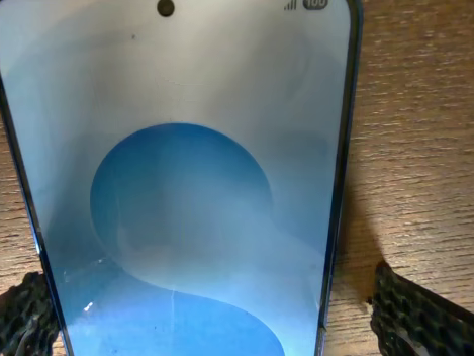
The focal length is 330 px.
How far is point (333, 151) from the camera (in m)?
0.083
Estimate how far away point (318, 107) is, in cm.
7.8
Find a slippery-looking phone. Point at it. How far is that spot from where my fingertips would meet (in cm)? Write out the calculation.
Where the fingertips would meet: pixel (217, 291), depth ≈ 9.5 cm
Slippery-looking phone: pixel (175, 93), depth ≈ 7.6 cm
Ahead = object depth − fingertip depth = 7.6 − 9.5 = -1.9 cm
Right of the fingertips ≈ -1.0 cm
Down from the fingertips ≈ -5.2 cm
Total distance = √(ahead² + right² + down²) = √((-1.9)² + (-1.0)² + (-5.2)²) = 5.6 cm
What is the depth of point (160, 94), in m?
0.076
